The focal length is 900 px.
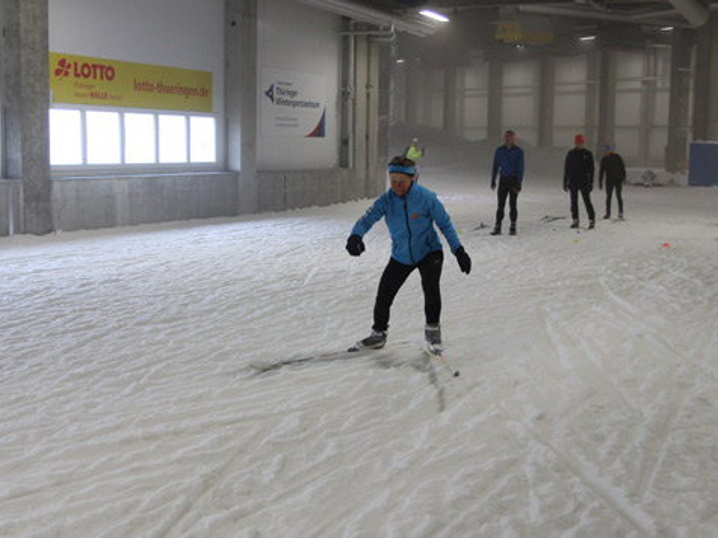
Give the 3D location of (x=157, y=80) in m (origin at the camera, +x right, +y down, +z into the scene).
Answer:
(-3.96, -3.72, 18.05)

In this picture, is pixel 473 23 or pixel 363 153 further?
pixel 473 23

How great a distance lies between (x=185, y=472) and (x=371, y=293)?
5609 millimetres

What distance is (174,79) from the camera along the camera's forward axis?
18.5 m

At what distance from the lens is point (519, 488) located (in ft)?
14.9

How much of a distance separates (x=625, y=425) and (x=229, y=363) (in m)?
3.08

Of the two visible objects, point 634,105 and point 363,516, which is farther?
point 634,105

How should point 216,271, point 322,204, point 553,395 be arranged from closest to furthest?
point 553,395 → point 216,271 → point 322,204

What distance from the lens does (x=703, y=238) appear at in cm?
1587

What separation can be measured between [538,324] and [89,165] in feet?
35.6

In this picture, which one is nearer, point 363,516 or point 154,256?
point 363,516

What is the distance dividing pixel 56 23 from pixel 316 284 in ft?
26.4

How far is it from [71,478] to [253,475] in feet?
2.98

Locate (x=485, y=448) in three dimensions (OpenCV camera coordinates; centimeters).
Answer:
(73, 103, 514)

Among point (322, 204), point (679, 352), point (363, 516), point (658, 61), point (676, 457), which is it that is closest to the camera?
point (363, 516)

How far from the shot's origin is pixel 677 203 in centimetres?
2559

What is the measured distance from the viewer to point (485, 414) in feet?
18.9

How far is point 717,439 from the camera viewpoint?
5.29 m

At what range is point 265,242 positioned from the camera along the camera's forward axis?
15.1 meters

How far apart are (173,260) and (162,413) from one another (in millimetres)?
7202

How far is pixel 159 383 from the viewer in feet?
21.3

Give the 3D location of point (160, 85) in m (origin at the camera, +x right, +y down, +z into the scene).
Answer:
(-3.92, -3.65, 18.14)

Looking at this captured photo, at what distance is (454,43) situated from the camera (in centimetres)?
4518
